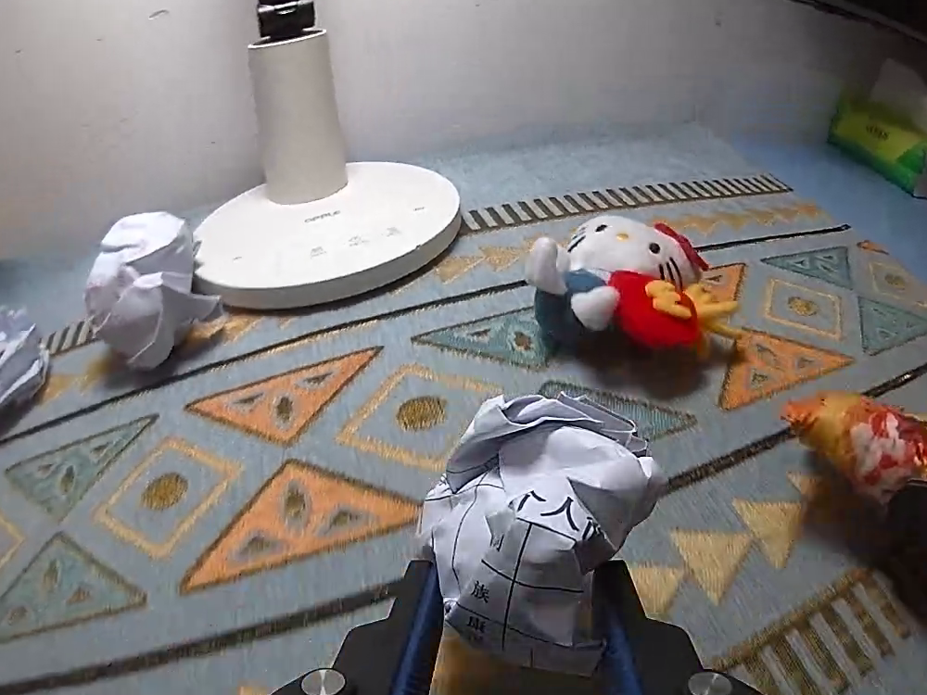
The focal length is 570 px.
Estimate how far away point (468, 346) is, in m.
0.23
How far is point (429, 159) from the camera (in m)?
0.37
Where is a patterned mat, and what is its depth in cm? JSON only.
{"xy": [167, 498], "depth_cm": 17.2}
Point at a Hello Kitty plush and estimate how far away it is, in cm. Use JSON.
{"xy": [621, 280], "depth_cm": 20.4}
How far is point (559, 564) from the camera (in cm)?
8.9
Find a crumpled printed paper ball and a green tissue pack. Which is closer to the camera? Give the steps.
Crumpled printed paper ball: pixel (538, 507), depth ≈ 9.4 cm
Green tissue pack: pixel (895, 141), depth ≈ 41.5 cm
Depths: 9.4 < 41.5
Closer: crumpled printed paper ball
